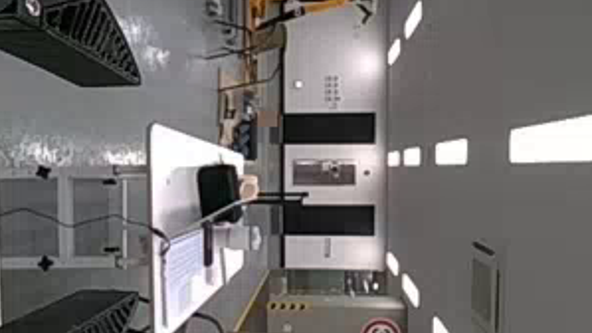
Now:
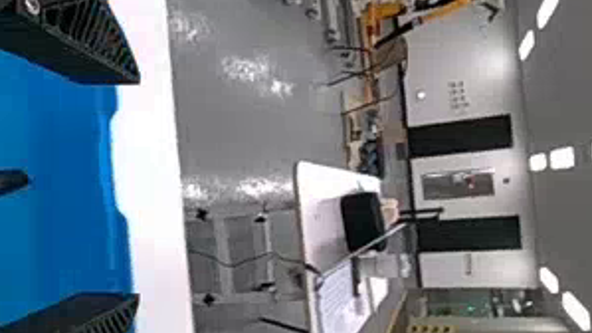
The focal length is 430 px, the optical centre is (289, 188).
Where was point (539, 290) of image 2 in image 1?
[385, 272]
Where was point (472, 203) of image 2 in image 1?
[335, 191]
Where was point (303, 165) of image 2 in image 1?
[158, 128]
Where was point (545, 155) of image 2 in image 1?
[399, 153]
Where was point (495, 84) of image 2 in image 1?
[365, 83]
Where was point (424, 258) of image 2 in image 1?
[289, 240]
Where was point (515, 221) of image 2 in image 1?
[371, 210]
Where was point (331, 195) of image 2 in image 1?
[189, 164]
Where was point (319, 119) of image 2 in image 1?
[193, 92]
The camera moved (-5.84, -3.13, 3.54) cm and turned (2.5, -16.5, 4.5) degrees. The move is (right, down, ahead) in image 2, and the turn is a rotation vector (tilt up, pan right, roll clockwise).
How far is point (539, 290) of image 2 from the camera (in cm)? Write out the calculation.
Match in image 1: (385, 272)
Lens distortion: small
Without the rotation = (385, 272) rotated by (-2.5, 16.5, -4.5) degrees = (538, 289)
Shift in x = 538 − 539 = -1 px, too small to triangulate
Depth by eye ≈ 871.1 cm
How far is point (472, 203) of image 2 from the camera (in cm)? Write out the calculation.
Match in image 1: (335, 191)
Lens distortion: small
Without the rotation = (335, 191) rotated by (-2.5, 16.5, -4.5) degrees = (469, 202)
Shift in x = 469 − 472 = -3 px, too small to triangulate
Depth by eye ≈ 894.0 cm
